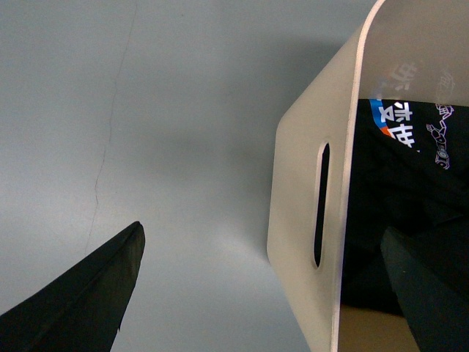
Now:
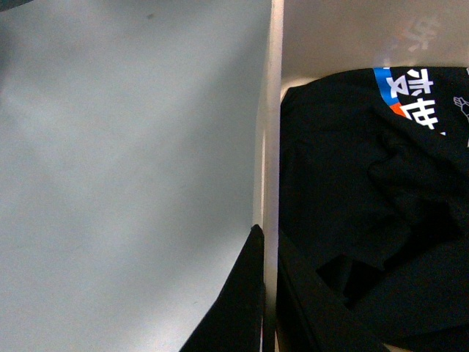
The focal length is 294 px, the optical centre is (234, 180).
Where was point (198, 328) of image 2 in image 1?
on the gripper
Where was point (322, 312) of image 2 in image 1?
on the gripper
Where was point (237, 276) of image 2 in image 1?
on the gripper
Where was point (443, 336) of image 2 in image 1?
out of view
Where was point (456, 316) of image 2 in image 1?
out of view
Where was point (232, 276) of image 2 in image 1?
on the gripper
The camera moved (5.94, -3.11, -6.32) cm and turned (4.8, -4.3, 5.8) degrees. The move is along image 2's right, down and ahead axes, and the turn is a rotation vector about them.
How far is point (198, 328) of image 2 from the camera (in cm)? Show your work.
Same point in image 1: it moves with the camera, so can't triangulate
Estimated depth ≈ 5.8 cm
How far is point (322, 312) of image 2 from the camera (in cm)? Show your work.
Same point in image 1: it moves with the camera, so can't triangulate
Estimated depth ≈ 6.3 cm
